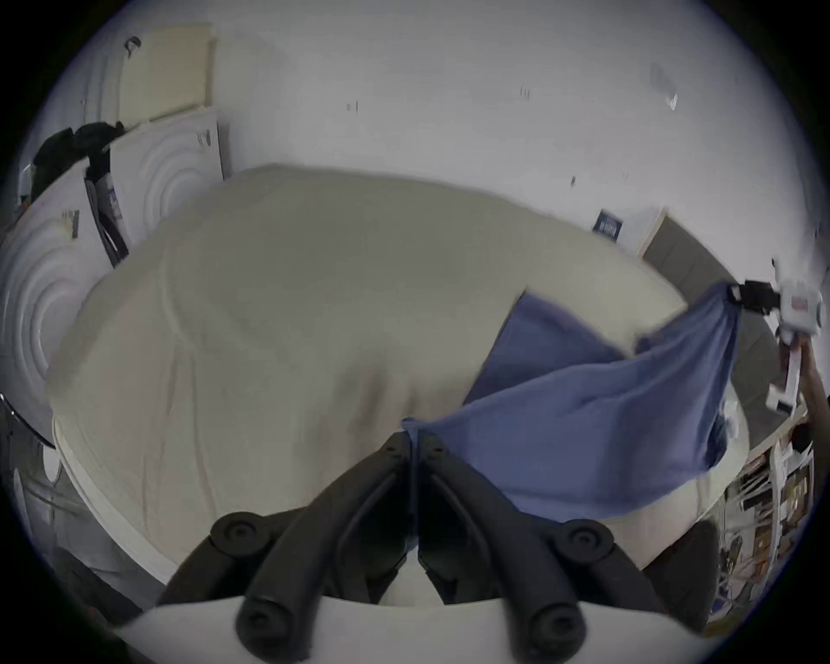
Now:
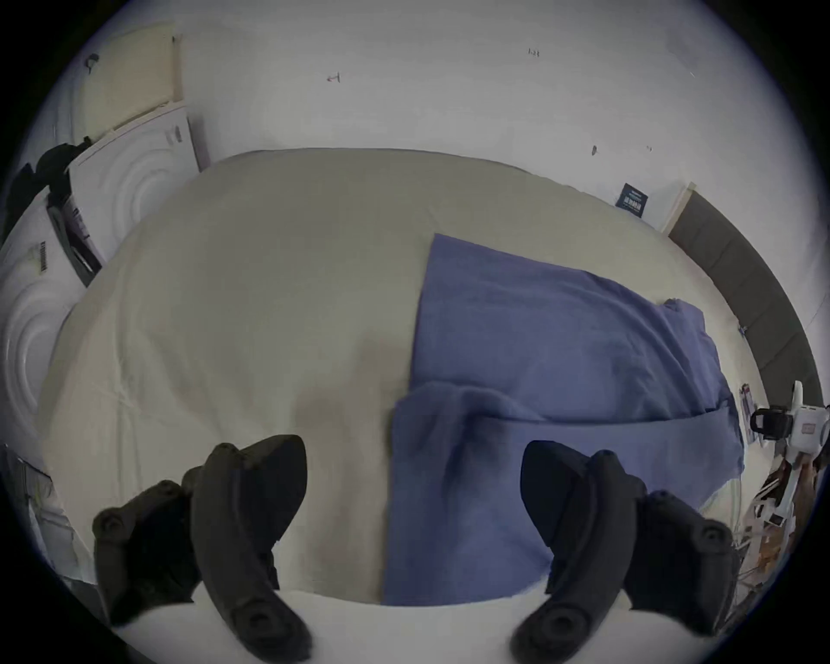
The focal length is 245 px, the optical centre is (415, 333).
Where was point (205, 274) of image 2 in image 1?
[260, 262]
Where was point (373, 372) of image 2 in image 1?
[398, 326]
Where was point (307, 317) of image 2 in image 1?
[351, 294]
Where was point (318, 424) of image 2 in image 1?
[363, 353]
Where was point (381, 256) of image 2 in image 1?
[398, 261]
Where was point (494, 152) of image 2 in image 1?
[484, 182]
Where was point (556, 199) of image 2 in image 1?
[533, 225]
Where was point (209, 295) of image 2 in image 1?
[268, 276]
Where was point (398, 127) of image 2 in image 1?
[403, 157]
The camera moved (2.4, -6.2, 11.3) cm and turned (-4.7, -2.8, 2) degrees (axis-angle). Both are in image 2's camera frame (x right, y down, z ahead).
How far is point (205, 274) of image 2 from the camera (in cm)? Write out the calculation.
Same point in image 1: (260, 262)
Lens distortion: too large to triangulate
Estimated depth ≈ 23.1 cm
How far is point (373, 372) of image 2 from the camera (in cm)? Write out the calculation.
Same point in image 1: (398, 326)
Lens distortion: small
Corrected for the turn = (398, 326) rotated by (4.7, 2.8, -2) degrees = (409, 306)
Parallax in y = 306 − 372 = -66 px
Pixels from centre = 306 − 333 = -27 px
Depth = (focal length × move down − pixels from centre × move ahead) ÷ parallax = (245 × (-6.2) − (-27) × 11.3) ÷ (-66) = (-1519 − (-305.1)) ÷ (-66) = -1213.9 ÷ (-66) = 18.4 cm
